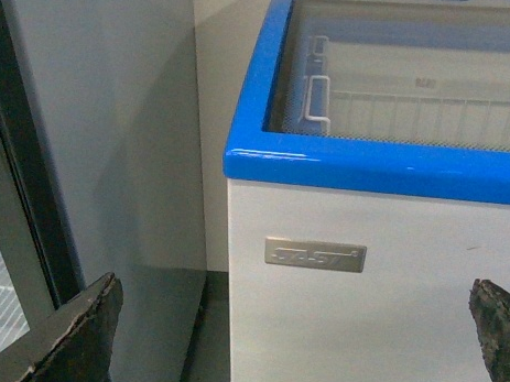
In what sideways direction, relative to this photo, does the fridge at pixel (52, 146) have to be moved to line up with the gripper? Right.
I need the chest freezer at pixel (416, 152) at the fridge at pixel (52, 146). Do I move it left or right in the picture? Left.
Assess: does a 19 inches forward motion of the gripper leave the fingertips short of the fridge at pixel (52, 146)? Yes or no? No.
